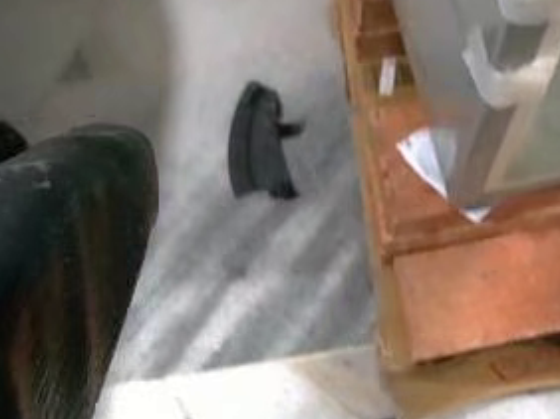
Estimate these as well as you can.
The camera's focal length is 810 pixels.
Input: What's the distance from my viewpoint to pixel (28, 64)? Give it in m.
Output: Roughly 0.889 meters.
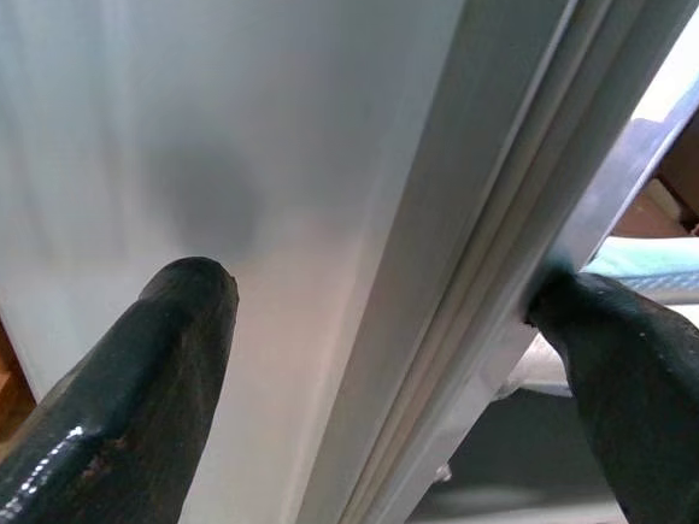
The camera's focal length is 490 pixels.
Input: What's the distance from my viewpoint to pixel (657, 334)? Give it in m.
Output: Roughly 0.074 meters.
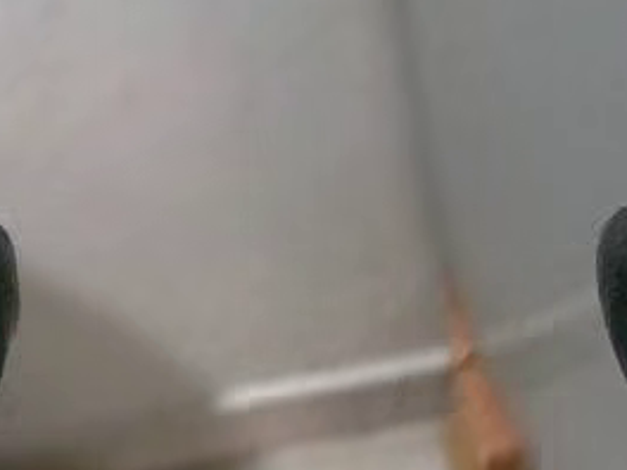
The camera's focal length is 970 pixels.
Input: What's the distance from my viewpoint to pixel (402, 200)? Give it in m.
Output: Roughly 0.854 meters.
